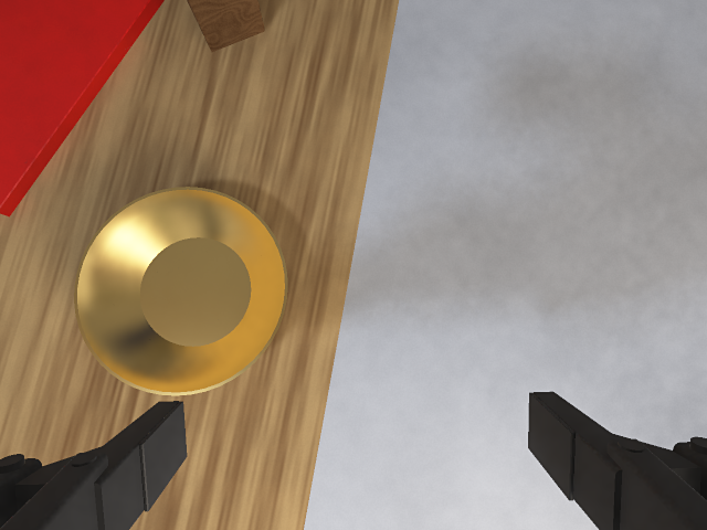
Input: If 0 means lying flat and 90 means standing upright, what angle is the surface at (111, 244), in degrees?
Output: Approx. 47°
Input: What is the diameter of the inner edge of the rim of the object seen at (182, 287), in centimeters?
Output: Approx. 9.3 cm
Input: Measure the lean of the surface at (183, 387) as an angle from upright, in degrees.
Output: Approx. 39°
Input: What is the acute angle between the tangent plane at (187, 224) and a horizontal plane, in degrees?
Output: Approx. 40°
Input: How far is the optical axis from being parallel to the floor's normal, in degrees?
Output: Approx. 9°
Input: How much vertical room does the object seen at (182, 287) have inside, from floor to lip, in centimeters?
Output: Approx. 1.9 cm
